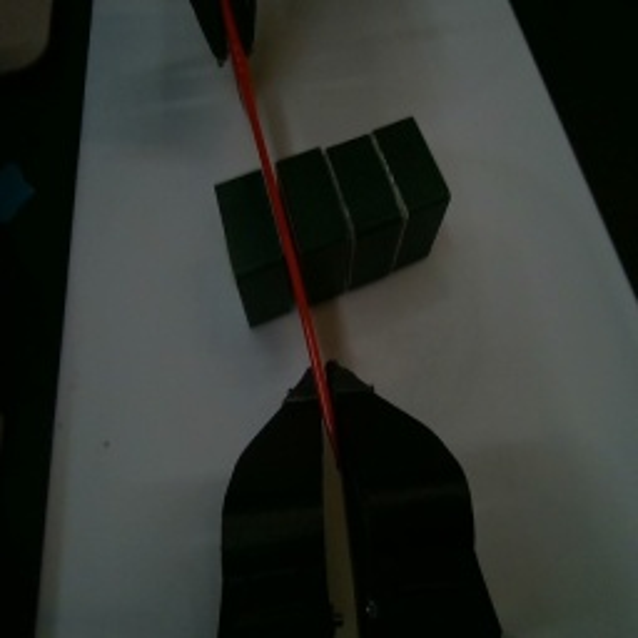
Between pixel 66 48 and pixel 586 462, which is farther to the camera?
pixel 66 48

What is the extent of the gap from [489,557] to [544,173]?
15.3 centimetres

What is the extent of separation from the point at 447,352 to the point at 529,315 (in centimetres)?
4.4

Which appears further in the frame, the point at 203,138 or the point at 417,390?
the point at 203,138

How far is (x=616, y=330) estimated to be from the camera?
17.9cm

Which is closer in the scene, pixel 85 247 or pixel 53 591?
pixel 53 591

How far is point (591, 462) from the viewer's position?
161mm

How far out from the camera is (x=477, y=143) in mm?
213

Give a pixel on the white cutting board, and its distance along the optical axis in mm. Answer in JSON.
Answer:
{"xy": [150, 375], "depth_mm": 170}

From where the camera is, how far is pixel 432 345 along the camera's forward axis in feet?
0.580

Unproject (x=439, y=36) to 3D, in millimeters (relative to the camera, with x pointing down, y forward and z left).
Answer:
(-136, 237, -75)

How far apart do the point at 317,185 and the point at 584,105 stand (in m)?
0.176

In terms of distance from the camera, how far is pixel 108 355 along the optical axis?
0.173 metres

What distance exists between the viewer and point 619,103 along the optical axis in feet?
0.727

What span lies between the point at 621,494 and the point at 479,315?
0.078 metres

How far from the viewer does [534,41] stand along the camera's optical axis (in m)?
0.237

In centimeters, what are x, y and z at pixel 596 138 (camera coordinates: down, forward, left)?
(-7.9, 21.4, -15.6)

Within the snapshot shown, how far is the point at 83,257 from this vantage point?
18.7cm
